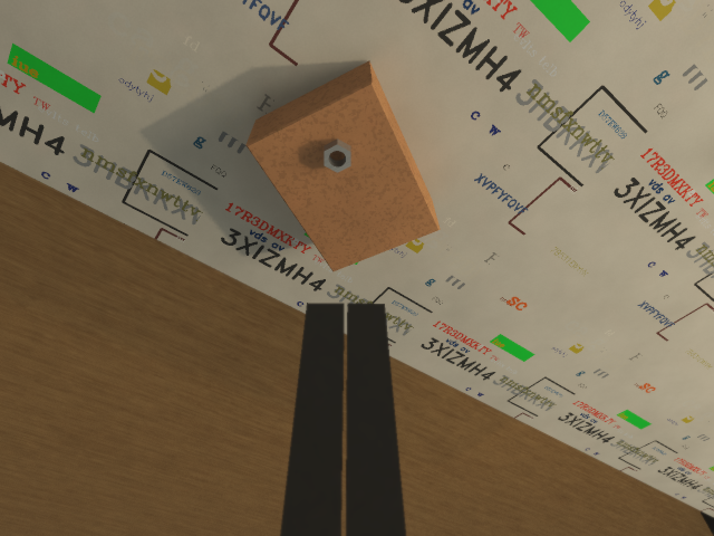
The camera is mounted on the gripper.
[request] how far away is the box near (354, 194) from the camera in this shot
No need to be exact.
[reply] 24 cm from the camera.
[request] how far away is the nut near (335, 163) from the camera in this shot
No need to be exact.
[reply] 23 cm from the camera.
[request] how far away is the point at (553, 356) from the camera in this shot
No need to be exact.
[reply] 38 cm from the camera.
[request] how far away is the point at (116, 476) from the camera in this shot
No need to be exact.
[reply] 209 cm from the camera.
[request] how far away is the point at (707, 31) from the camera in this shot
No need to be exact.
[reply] 23 cm from the camera.
